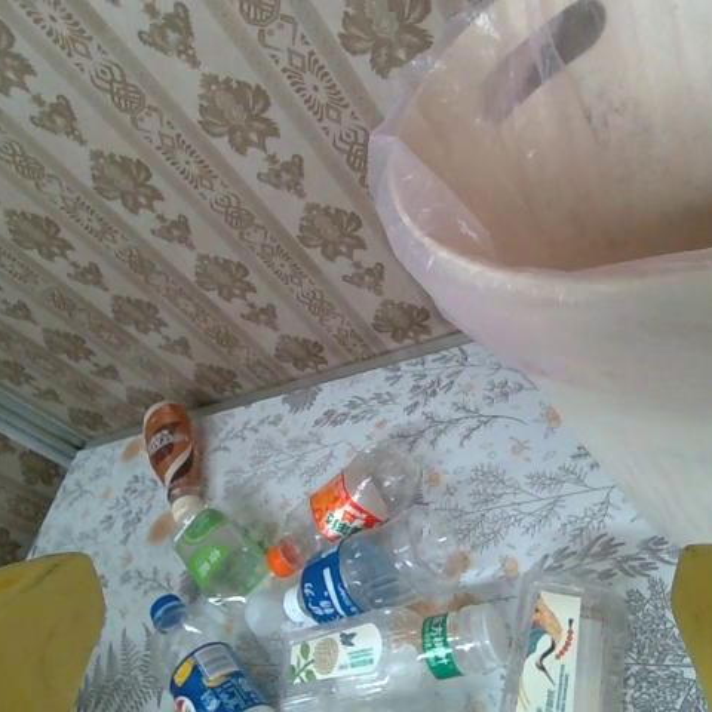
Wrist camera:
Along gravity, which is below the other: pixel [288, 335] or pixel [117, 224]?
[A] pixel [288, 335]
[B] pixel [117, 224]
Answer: [A] pixel [288, 335]
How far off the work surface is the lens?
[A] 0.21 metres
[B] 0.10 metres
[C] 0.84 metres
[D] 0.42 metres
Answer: [D] 0.42 metres
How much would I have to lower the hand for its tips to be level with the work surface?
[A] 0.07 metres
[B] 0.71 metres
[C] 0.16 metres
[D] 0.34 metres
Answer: [D] 0.34 metres
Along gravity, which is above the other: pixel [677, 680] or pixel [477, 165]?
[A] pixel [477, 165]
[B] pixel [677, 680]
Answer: [A] pixel [477, 165]
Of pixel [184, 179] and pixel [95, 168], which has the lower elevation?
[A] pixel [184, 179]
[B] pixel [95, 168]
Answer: [A] pixel [184, 179]
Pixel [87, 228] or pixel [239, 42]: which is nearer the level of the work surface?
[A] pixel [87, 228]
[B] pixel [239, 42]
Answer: [A] pixel [87, 228]
